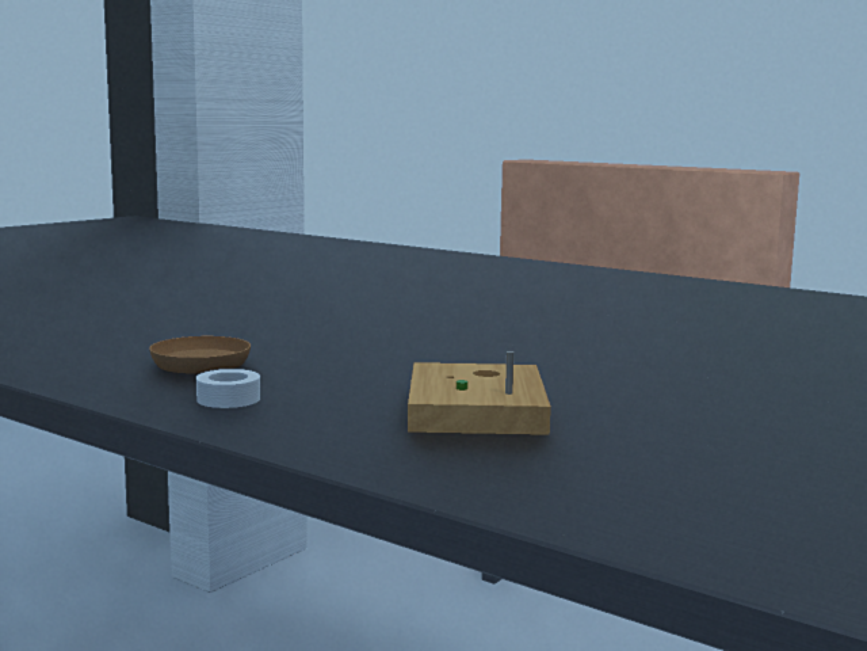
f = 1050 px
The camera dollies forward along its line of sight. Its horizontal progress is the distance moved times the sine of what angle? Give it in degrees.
79
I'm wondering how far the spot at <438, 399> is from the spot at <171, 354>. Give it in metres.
0.326
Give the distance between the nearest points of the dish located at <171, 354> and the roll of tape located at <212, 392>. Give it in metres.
0.061
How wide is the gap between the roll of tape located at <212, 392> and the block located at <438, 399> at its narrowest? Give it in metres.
0.124
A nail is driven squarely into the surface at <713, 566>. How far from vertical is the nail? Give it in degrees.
0
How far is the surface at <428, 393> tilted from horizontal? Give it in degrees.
0
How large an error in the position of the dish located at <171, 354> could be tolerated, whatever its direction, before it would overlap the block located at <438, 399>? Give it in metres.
0.167
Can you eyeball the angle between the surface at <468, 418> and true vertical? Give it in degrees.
0
